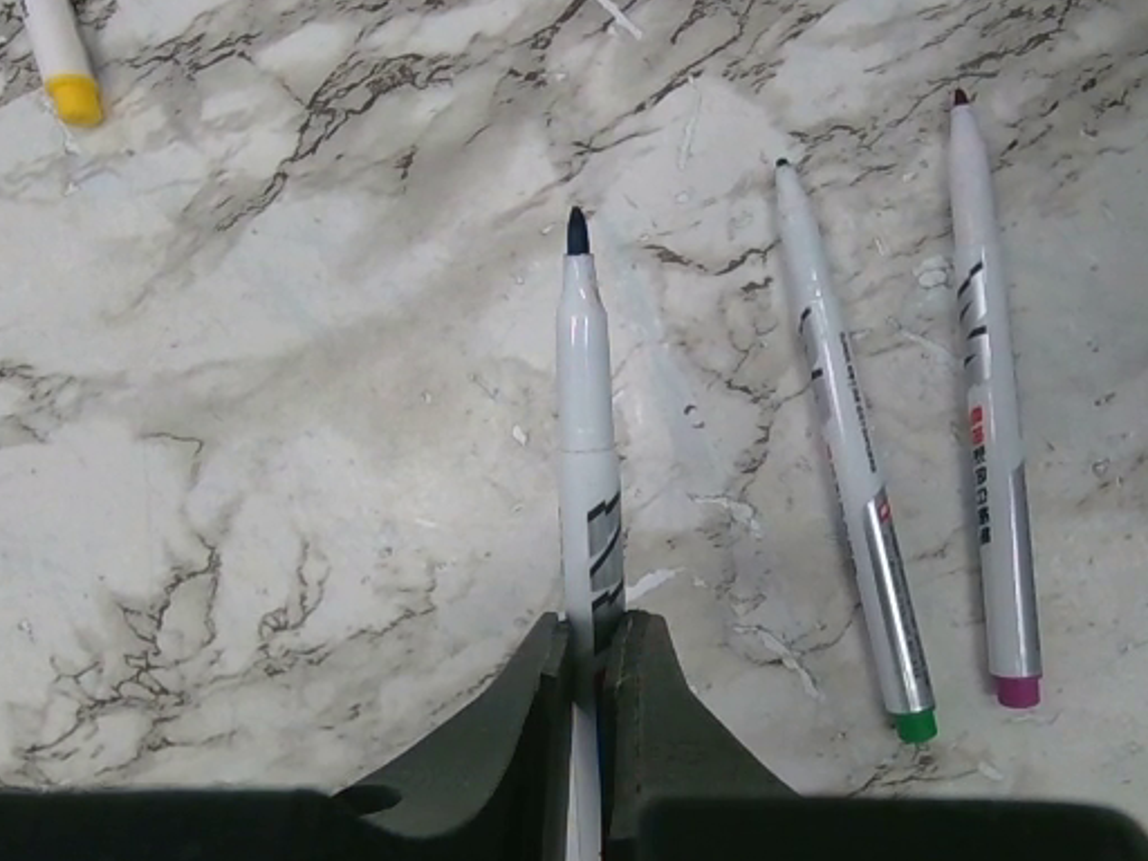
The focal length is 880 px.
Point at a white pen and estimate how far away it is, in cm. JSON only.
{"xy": [889, 615], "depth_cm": 19.4}
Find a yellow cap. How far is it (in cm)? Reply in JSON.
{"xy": [77, 93], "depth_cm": 19.8}
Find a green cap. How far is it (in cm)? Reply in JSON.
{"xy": [913, 727], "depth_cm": 19.4}
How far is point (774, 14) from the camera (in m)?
0.189
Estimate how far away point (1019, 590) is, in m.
0.193
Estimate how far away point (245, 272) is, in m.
0.206
